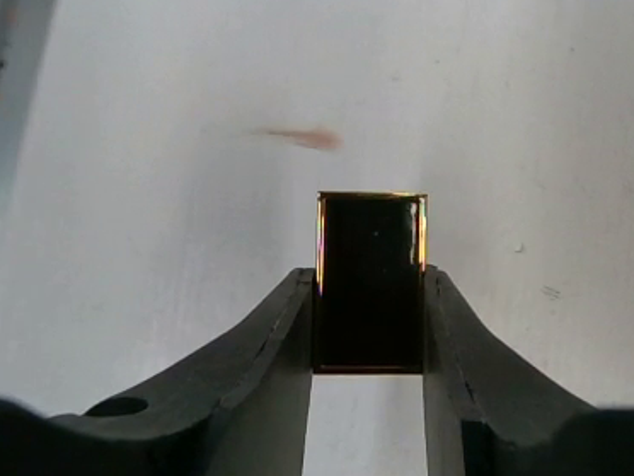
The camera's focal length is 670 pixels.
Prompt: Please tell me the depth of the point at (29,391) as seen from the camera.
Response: approximately 0.252 meters

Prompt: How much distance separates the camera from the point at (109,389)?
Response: approximately 0.250 meters

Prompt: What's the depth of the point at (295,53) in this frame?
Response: approximately 0.254 meters

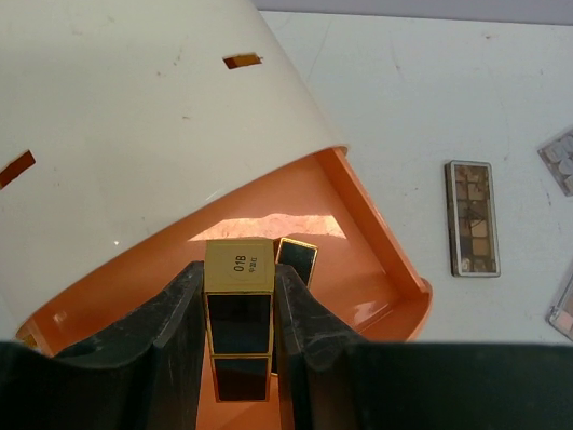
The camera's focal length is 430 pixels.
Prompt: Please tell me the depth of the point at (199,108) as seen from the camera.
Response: approximately 0.187 meters

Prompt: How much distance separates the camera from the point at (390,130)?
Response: approximately 0.491 meters

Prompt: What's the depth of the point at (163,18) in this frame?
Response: approximately 0.195 meters

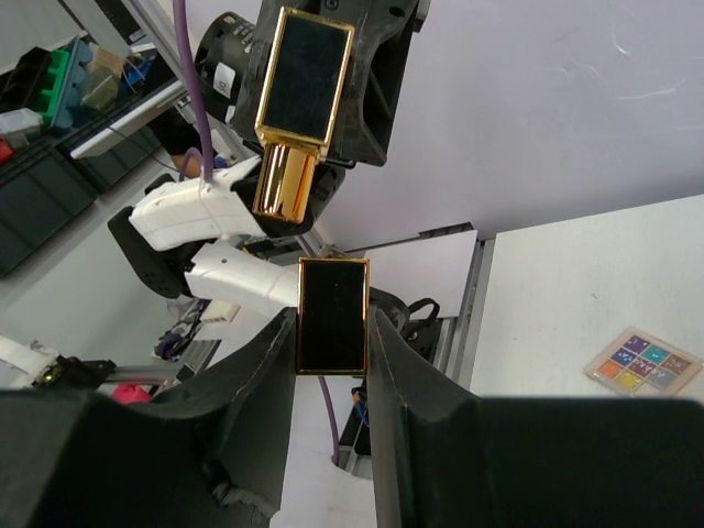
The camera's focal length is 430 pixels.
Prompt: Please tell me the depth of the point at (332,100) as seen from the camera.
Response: approximately 0.128 meters

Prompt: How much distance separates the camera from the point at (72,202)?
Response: approximately 2.023 meters

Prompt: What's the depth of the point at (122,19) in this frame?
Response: approximately 0.746 meters

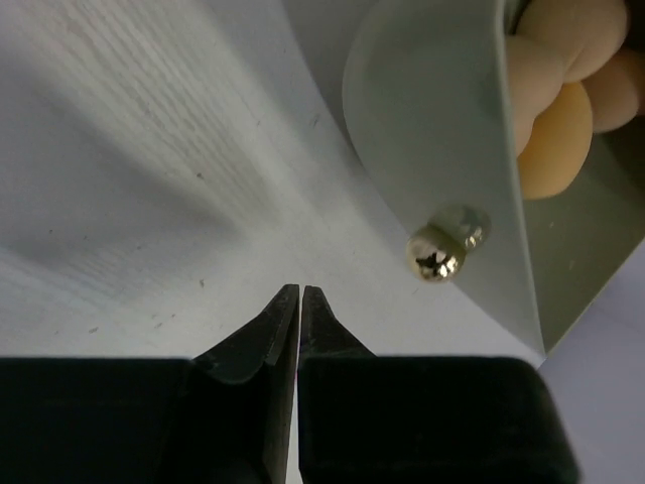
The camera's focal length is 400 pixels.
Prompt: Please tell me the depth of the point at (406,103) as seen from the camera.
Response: approximately 0.112 meters

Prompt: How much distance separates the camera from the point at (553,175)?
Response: approximately 0.178 meters

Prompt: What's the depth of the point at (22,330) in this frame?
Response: approximately 0.129 meters

